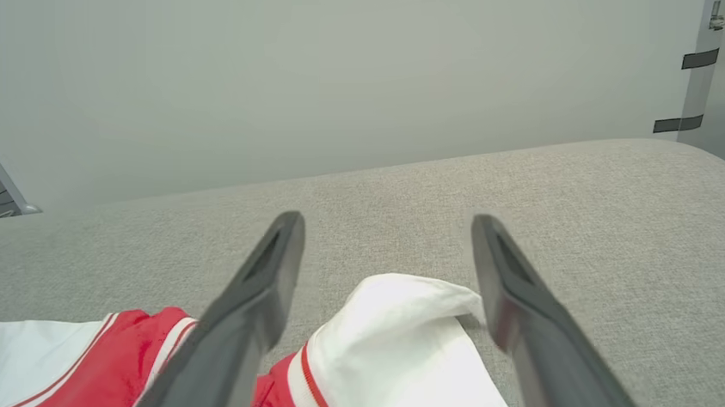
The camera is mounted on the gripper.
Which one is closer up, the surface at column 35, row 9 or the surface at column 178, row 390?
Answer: surface at column 178, row 390
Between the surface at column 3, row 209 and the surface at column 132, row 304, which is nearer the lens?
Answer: surface at column 132, row 304
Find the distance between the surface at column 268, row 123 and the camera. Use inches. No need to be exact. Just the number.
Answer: 27
